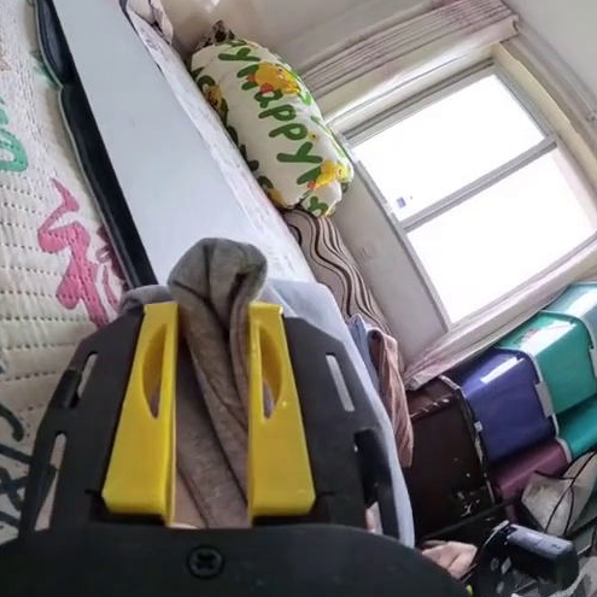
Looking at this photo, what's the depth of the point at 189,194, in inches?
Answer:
18.9 in
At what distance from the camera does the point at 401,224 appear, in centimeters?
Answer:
250.4 cm
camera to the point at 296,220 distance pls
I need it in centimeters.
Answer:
209.3 cm
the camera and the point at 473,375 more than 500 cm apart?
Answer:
no
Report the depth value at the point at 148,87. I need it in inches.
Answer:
23.6 in
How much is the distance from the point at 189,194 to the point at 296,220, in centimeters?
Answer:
165.4 cm
